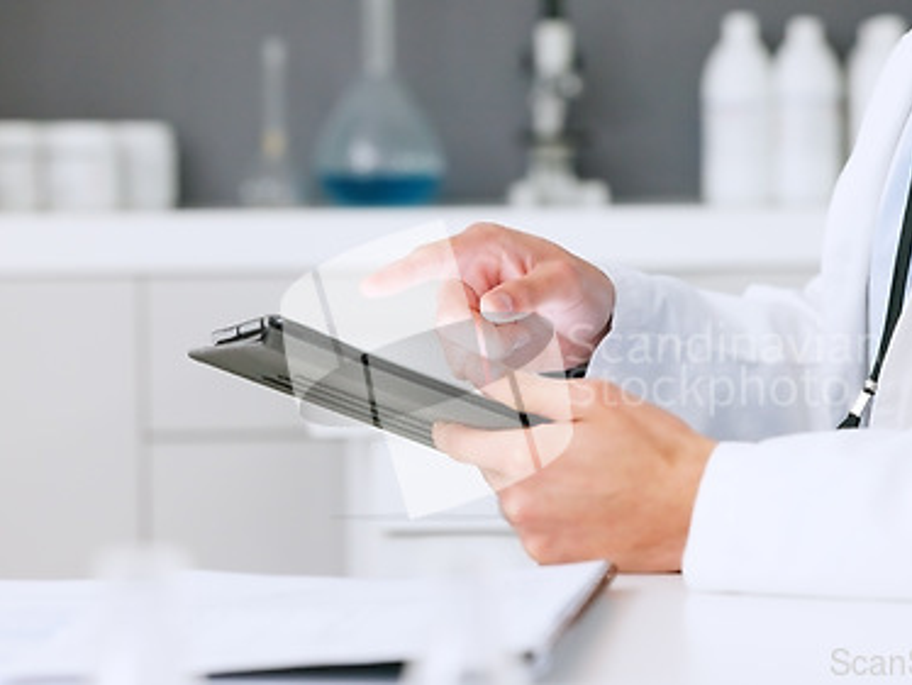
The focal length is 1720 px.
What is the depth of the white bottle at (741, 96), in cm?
299.0
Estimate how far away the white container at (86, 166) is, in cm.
297.5
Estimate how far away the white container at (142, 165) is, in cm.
308.0
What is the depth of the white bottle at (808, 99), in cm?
296.7
